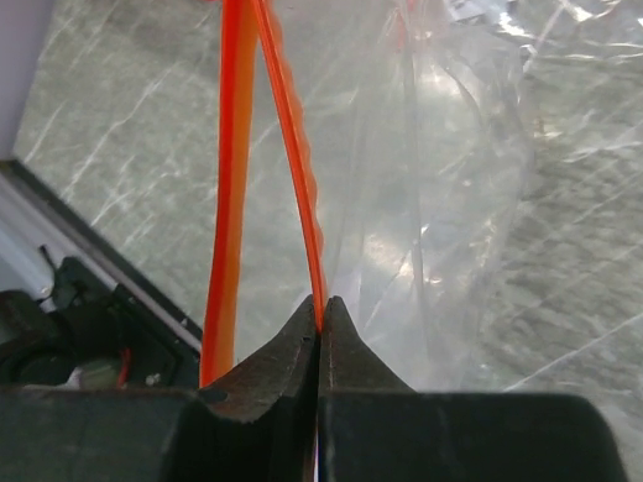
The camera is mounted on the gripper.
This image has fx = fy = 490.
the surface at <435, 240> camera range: 36.9 cm
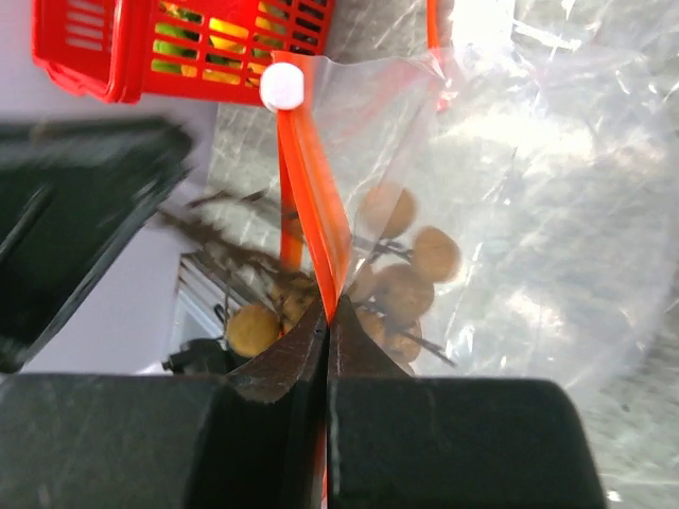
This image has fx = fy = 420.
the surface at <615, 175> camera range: 30.7 cm
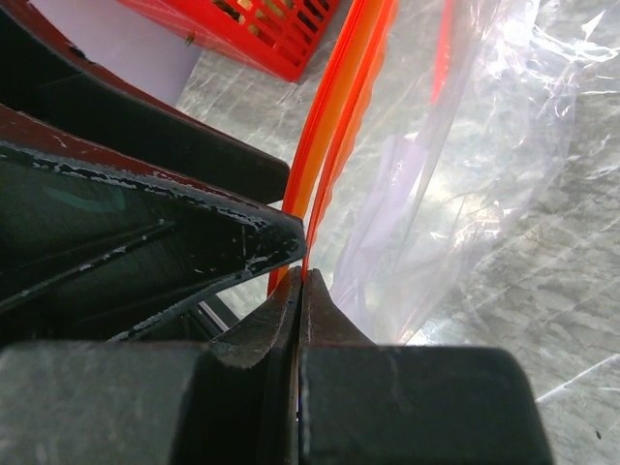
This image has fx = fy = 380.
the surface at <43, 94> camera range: 11.4 cm
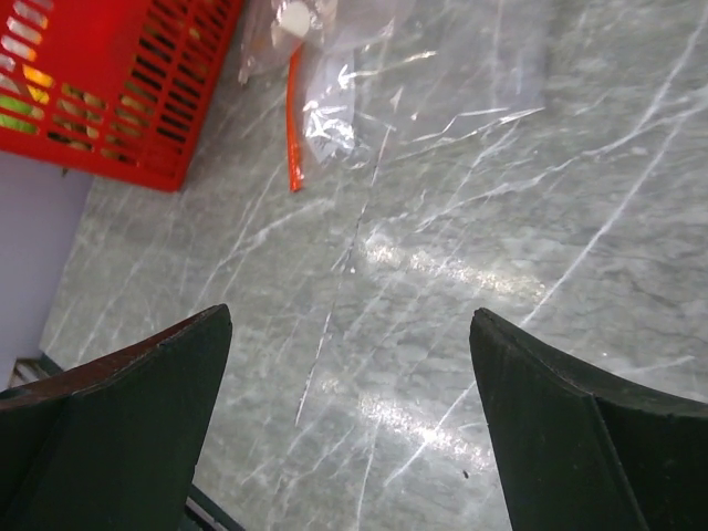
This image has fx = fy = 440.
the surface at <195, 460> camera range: 12.1 cm
